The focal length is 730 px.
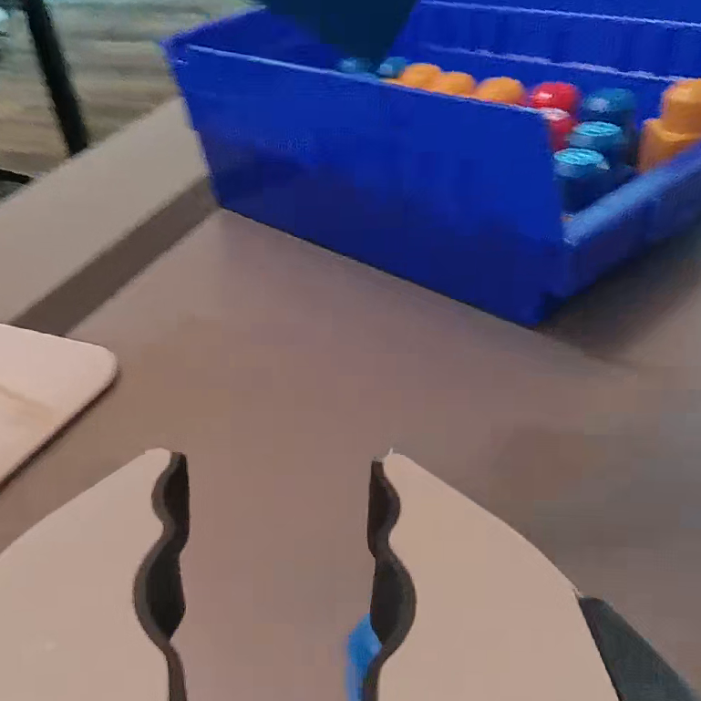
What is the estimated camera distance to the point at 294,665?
22.4cm

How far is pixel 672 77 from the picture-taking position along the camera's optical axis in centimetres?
48.9

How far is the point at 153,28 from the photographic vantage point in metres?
4.459

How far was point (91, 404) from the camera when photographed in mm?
358

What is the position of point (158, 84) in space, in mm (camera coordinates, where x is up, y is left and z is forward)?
(1112, 894, 3563)

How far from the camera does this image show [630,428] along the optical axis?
31.3 cm

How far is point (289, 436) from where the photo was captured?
326 millimetres

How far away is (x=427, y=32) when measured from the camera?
605 mm

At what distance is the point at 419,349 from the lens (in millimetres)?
373

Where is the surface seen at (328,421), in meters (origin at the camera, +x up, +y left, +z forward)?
(-0.036, 0.012, 0.331)

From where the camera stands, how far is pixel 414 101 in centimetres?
36.0
